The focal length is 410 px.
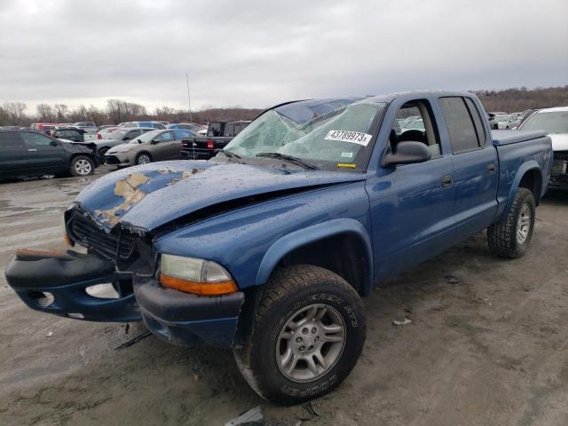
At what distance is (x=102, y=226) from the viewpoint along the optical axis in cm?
262

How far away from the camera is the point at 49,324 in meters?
3.53

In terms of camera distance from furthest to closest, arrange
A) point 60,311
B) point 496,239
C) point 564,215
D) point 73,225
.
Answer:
point 564,215 > point 496,239 > point 73,225 > point 60,311

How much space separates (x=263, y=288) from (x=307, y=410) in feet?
2.67

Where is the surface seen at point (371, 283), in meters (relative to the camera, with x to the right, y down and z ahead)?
(0.61, 0.49, 2.82)

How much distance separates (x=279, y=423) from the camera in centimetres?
231

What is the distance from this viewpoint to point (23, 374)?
2832mm

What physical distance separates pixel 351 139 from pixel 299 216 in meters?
0.95

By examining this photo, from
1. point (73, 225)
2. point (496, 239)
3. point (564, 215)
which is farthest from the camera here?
point (564, 215)

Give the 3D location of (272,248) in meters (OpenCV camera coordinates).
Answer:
(-0.06, 0.19, 2.15)

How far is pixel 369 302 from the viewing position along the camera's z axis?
3.78 meters

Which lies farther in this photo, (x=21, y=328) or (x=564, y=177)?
(x=564, y=177)

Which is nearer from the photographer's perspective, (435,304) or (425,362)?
(425,362)

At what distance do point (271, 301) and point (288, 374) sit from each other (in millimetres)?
489

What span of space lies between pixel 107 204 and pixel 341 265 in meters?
1.67

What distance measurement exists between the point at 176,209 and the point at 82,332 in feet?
6.26

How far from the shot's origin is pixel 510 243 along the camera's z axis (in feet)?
14.8

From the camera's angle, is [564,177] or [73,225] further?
[564,177]

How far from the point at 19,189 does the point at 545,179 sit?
12244mm

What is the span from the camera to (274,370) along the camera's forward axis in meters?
2.25

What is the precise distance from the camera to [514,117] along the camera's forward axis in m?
32.0

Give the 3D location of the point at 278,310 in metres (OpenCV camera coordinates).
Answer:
(-0.03, 0.52, 2.19)

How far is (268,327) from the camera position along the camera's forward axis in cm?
218
